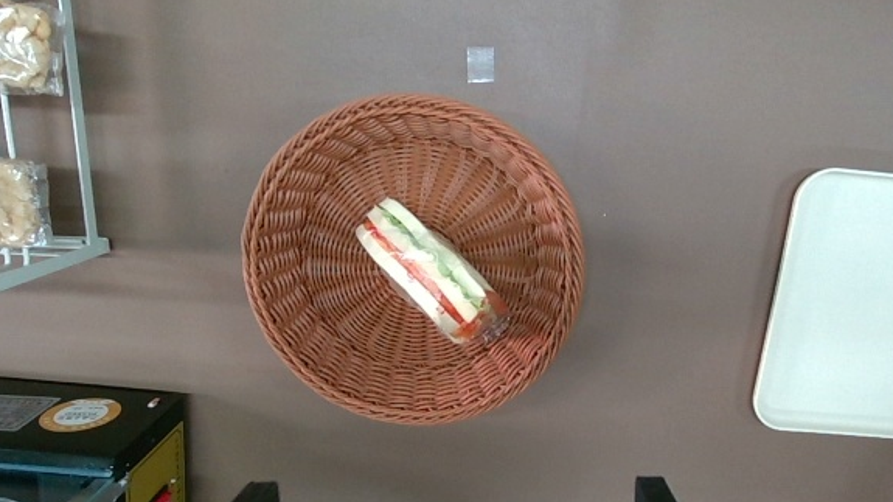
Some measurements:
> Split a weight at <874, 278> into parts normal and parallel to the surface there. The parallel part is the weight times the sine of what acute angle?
about 1°
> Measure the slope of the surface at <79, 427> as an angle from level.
about 88°
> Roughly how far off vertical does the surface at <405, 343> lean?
about 89°
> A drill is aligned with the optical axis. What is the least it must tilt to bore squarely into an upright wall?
about 77°
